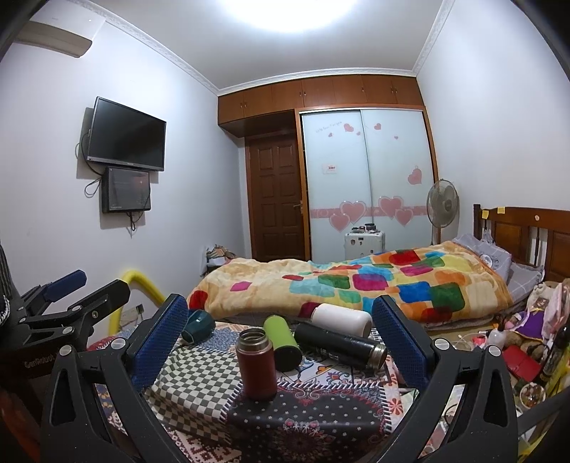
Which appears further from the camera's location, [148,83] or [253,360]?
[148,83]

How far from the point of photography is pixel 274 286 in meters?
0.877

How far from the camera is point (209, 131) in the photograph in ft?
7.690

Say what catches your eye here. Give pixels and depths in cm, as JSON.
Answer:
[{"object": "green cup", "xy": [281, 338], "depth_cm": 41.8}, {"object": "teal cup", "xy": [197, 327], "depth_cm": 50.7}, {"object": "white cup", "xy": [341, 319], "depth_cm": 46.1}, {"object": "black flask", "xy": [340, 344], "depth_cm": 38.7}]

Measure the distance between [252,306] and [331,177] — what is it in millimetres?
1878

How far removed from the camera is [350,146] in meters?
2.195

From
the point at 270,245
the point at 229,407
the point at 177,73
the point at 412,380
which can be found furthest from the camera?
the point at 270,245

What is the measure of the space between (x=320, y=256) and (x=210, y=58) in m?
2.526

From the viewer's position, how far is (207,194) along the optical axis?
2.349 m

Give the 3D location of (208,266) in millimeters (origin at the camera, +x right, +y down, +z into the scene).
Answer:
(-745, 323, 2240)

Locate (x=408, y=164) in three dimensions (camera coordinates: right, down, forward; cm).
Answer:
(142.6, -79.3, 202.1)

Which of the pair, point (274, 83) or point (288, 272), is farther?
point (274, 83)

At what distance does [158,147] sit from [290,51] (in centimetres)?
165.0

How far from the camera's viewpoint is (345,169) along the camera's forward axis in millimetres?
2245

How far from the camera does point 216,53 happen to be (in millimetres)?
1607

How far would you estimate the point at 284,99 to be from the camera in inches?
89.72

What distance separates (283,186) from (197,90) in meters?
1.739

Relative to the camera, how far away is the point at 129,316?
3.994ft
